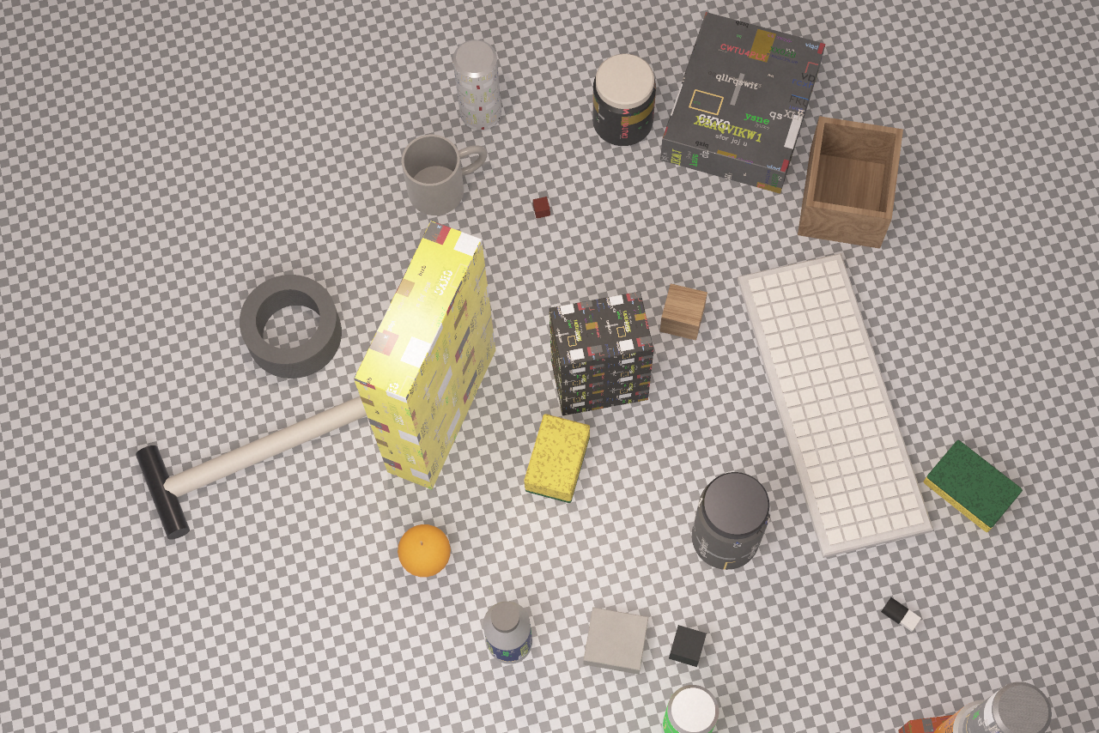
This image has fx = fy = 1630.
Q: Let me know the depth of the box at (428, 354).
A: 6.62 m
B: 3.30 m
C: 1.64 m
A: C
Q: the camera and the bottle at (507, 632) less than 4 m apart?
A: No
B: Yes
A: B
Q: Distance of the plug at (901, 614) from the lens?
A: 1.82 m
B: 3.81 m
C: 7.94 m
D: 16.57 m
A: A
Q: Estimate the true distance between the block at (541, 207) and the bottle at (507, 632).
A: 0.56 m
B: 0.26 m
A: A
Q: What is the depth value of the block at (541, 207)?
A: 1.00 m
B: 4.06 m
C: 2.01 m
A: C
Q: Based on this photo, what's the distance between pixel (10, 663) and the plug at (901, 614)?
A: 10.41 m
B: 4.77 m
C: 2.18 m
D: 1.00 m
A: D
Q: Looking at this photo, what's the depth of pixel (674, 639)?
A: 1.80 m
B: 3.58 m
C: 2.54 m
D: 5.05 m
A: A
